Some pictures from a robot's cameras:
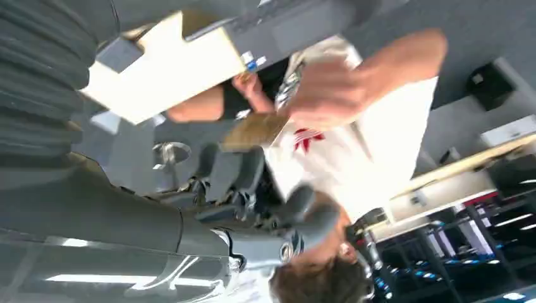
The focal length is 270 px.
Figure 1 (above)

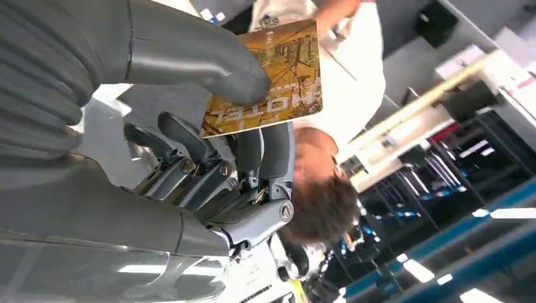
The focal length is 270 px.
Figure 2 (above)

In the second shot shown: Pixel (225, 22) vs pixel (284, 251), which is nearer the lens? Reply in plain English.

Pixel (225, 22) is closer to the camera.

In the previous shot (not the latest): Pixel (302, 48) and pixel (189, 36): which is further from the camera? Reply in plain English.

The farther one is pixel (302, 48).

